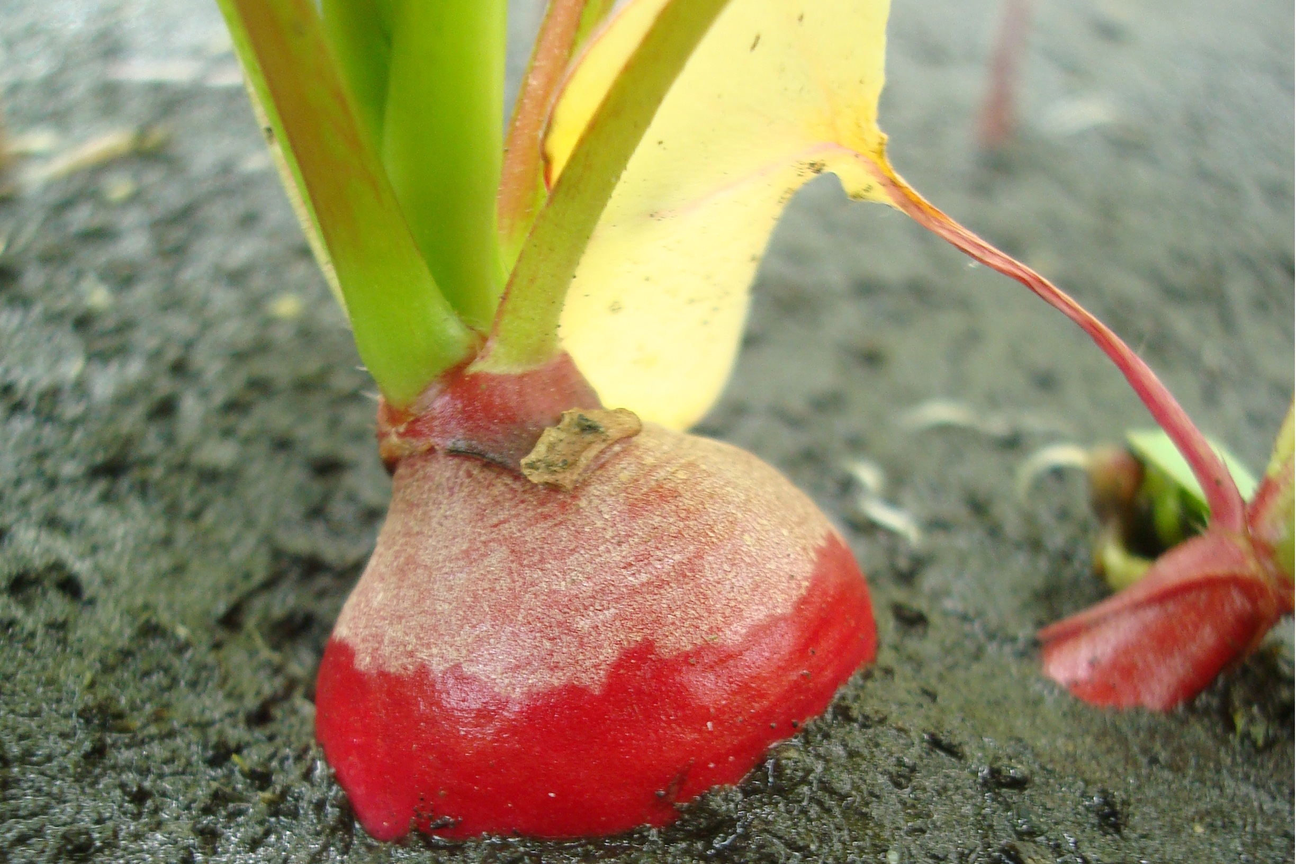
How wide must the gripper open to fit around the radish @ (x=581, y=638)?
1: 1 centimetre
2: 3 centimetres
2
